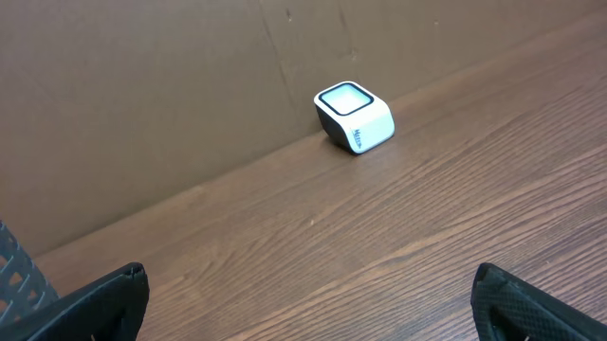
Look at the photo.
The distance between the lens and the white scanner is forty-nine centimetres.
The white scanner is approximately eleven centimetres in width.
